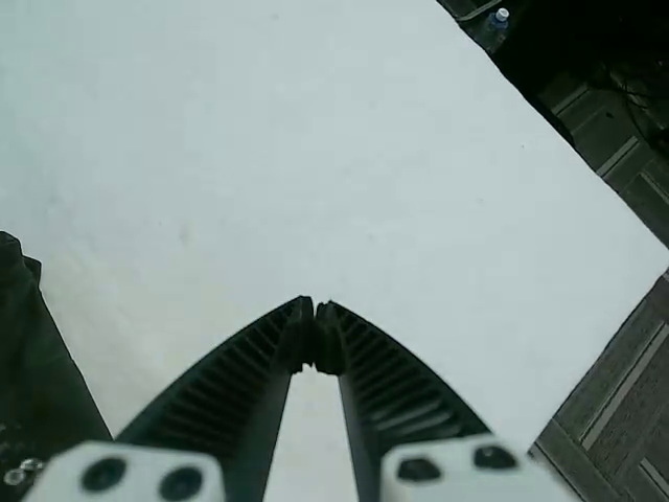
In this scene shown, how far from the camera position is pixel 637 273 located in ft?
1.329

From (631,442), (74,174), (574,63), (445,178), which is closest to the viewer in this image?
(74,174)

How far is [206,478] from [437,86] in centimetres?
41.6

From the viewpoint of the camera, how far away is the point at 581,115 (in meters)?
1.680

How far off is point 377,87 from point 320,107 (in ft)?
0.196

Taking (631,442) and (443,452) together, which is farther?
(631,442)

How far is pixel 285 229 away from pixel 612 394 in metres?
1.374

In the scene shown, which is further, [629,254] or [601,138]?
[601,138]

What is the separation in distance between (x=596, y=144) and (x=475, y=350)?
158.4cm

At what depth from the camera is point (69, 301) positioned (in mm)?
283

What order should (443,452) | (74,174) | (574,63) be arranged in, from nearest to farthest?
(443,452) → (74,174) → (574,63)

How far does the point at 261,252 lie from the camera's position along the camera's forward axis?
0.327 metres

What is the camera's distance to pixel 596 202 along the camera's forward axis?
0.424 meters

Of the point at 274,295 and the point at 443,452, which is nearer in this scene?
the point at 443,452

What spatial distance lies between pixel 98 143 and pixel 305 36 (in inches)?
7.78

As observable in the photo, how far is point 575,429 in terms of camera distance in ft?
4.257

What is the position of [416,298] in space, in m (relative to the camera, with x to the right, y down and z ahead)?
(0.053, 0.034, 0.343)

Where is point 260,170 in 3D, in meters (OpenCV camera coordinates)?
(-0.062, -0.060, 0.351)

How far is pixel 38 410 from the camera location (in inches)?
10.09

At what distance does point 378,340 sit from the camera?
116mm

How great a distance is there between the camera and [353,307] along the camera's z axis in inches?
12.90

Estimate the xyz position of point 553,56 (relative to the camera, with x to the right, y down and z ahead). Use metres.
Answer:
(0.711, -0.660, 1.607)

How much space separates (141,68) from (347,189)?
18.1 centimetres
